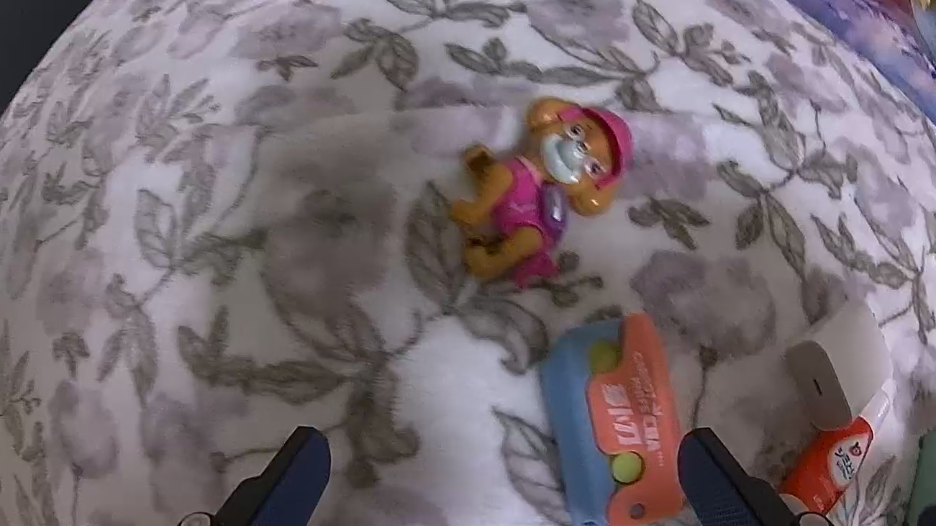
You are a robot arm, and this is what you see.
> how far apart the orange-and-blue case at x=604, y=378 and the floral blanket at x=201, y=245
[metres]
They're about 0.173 m apart.
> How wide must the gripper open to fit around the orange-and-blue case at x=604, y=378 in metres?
roughly 0.040 m
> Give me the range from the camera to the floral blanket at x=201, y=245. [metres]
It's about 0.160 m away.
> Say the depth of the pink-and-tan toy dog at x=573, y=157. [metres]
Somewhere near 0.144 m.
